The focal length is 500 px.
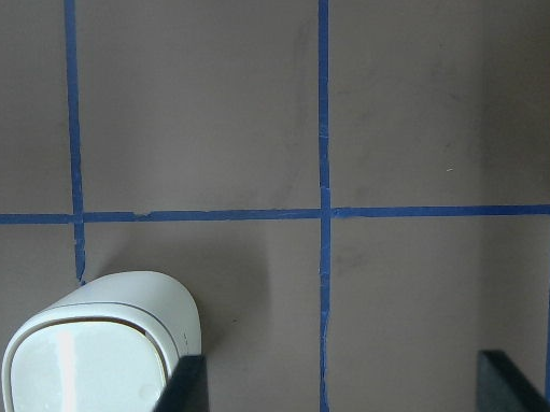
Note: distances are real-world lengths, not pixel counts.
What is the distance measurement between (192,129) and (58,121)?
12.6cm

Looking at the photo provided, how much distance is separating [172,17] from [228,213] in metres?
0.19

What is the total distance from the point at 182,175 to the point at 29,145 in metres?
0.15

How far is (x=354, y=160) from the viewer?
477 millimetres

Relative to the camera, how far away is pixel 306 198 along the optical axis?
0.48 metres

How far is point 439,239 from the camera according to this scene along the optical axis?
0.48 metres

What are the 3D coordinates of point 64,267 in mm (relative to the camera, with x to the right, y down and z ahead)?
(-206, 60, 503)

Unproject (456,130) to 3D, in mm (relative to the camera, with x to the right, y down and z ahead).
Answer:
(176, -73, 468)

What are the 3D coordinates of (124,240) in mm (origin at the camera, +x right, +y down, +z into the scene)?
(-146, 33, 496)

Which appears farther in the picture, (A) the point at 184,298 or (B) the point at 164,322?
(A) the point at 184,298

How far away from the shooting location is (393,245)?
48.7cm

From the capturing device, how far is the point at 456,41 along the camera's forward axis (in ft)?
1.50

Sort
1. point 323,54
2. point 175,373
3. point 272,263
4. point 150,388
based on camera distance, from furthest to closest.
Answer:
point 272,263, point 323,54, point 150,388, point 175,373

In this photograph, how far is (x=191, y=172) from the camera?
484mm

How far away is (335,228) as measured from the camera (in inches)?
19.16

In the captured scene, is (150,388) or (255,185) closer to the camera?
(150,388)

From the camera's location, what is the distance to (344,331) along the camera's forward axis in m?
0.50

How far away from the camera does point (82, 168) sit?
48.8 cm

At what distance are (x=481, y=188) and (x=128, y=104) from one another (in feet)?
1.15

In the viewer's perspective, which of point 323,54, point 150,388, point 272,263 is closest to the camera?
point 150,388

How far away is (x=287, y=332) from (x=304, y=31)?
29.4cm

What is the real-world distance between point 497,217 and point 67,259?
425 millimetres

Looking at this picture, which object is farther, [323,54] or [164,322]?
[323,54]
